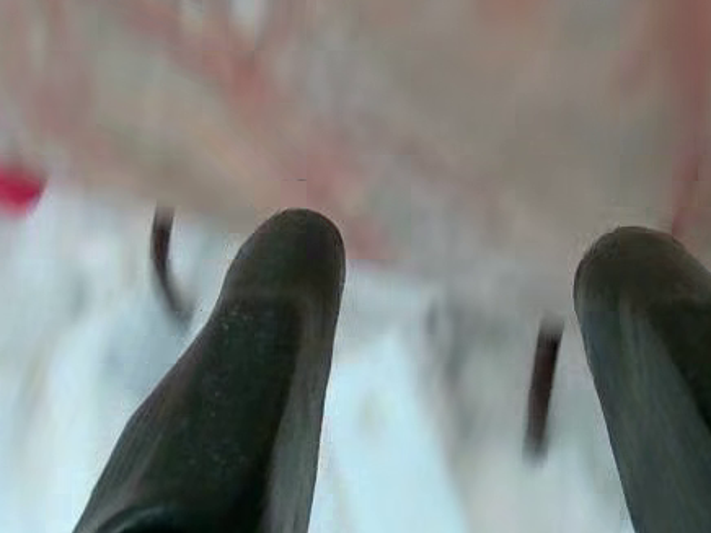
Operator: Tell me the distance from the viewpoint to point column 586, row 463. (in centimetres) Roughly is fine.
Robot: 67 cm
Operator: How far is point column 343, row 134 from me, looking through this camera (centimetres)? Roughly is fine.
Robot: 34 cm
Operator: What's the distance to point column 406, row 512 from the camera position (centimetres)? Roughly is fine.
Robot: 71 cm
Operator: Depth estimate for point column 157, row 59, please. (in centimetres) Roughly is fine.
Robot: 35 cm
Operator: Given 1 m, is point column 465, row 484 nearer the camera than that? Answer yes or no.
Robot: yes
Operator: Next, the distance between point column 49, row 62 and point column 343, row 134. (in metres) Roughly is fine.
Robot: 0.20 m
